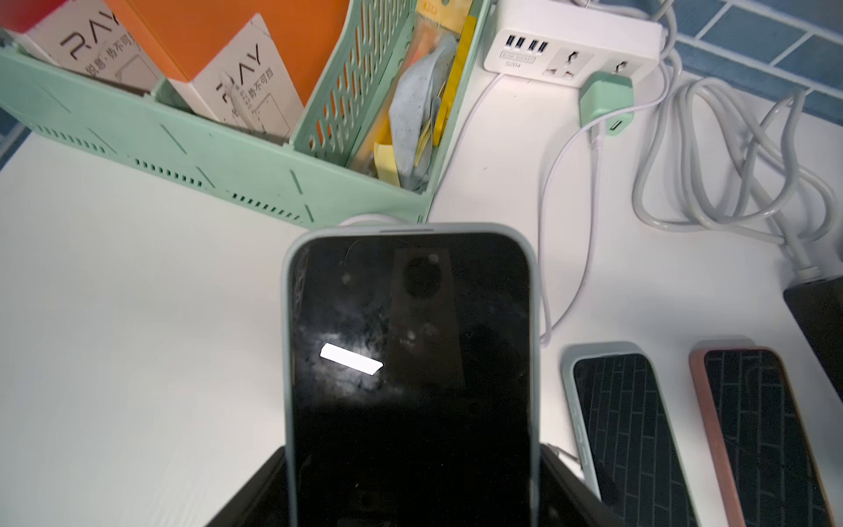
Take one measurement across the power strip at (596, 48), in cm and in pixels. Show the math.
Actual size ≈ 15.6 cm
Opposite edges: (496, 29), (659, 60)
Apparent size = √((659 − 496)² + (60 − 29)²) = 166 px
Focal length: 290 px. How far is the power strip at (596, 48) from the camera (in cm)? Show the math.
Depth = focal length × actual size ÷ apparent size = 290 × 15.6 ÷ 166 = 27.3 cm
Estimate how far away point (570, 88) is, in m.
0.314
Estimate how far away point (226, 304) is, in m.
0.220
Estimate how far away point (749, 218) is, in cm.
24.1
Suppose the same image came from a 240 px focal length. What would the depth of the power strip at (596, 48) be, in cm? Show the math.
Depth = focal length × actual size ÷ apparent size = 240 × 15.6 ÷ 166 = 22.6 cm
